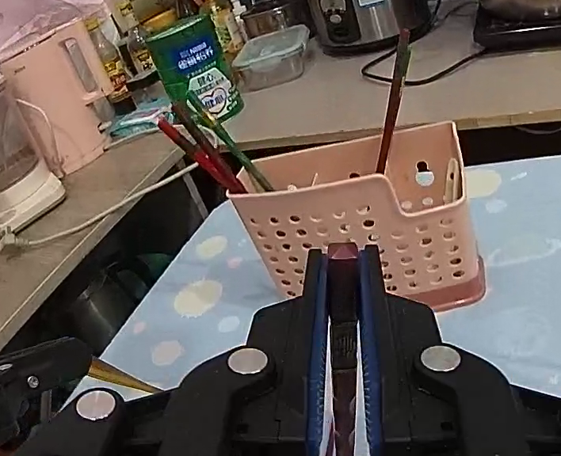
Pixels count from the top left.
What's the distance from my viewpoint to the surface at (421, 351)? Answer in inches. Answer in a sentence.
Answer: It's 3.2in away.
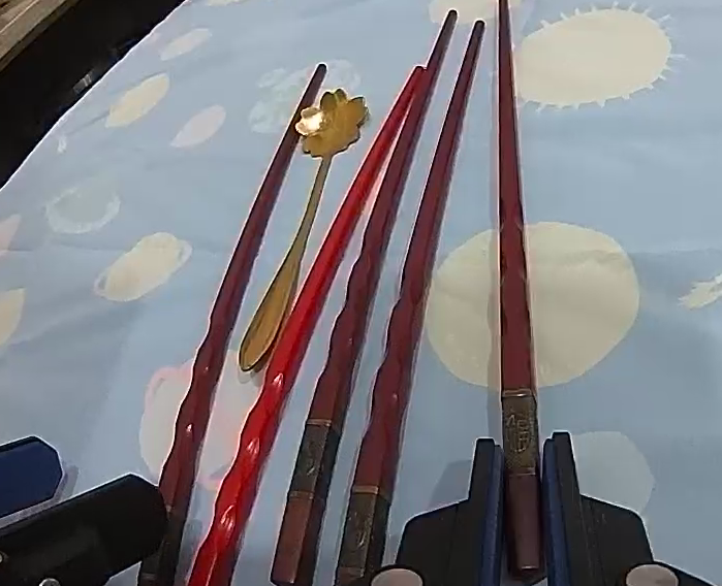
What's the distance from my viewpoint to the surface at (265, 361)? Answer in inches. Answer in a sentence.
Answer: It's 6.8in away.
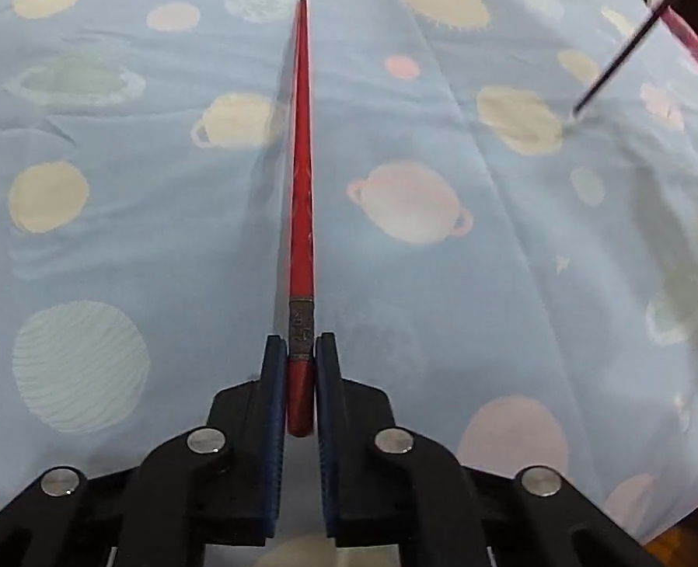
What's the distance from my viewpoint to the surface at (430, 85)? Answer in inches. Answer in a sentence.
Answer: It's 9.1in away.
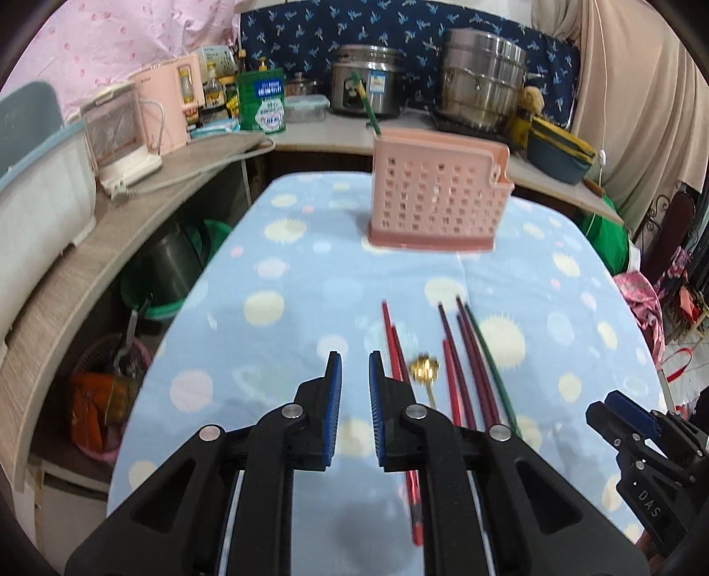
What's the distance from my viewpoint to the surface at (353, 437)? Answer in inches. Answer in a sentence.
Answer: It's 7.6in away.
